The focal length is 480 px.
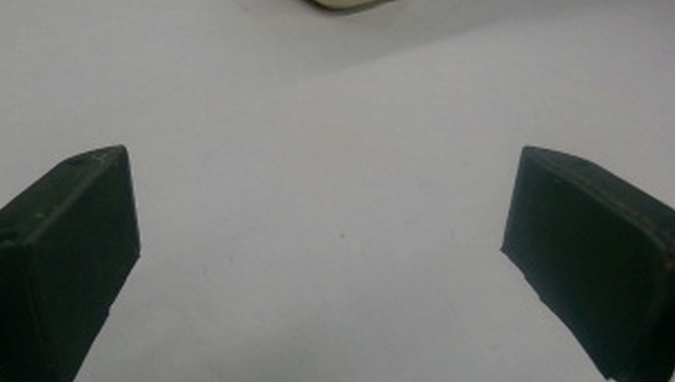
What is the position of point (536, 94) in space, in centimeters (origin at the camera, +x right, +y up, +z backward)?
(10.6, 5.2, -26.8)

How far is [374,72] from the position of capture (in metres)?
0.262

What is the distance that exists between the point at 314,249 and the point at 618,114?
19.2 centimetres

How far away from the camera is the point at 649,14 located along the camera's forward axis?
14.34 inches

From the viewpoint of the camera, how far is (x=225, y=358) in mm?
140

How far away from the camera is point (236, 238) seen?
17.2cm

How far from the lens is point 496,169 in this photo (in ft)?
0.720

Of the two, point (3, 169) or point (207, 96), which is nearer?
point (3, 169)

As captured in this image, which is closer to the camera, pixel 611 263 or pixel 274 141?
pixel 611 263

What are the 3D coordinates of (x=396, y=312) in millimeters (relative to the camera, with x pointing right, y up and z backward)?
(19, -40, -161)

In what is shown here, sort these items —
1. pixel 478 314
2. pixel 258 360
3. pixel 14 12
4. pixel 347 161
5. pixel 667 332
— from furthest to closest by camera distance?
1. pixel 14 12
2. pixel 347 161
3. pixel 478 314
4. pixel 258 360
5. pixel 667 332

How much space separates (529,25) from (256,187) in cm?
23.2

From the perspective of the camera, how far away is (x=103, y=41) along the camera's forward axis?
24.9cm

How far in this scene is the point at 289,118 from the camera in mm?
224

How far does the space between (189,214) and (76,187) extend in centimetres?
9.7

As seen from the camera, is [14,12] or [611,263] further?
[14,12]

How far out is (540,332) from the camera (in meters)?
0.164

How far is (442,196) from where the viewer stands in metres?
0.203

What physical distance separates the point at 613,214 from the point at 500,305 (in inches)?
3.88

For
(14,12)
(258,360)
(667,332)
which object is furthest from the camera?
(14,12)

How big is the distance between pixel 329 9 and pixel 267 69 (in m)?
0.081

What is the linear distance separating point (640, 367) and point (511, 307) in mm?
95

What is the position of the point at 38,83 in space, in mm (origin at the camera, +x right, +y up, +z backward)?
(-141, 51, -217)
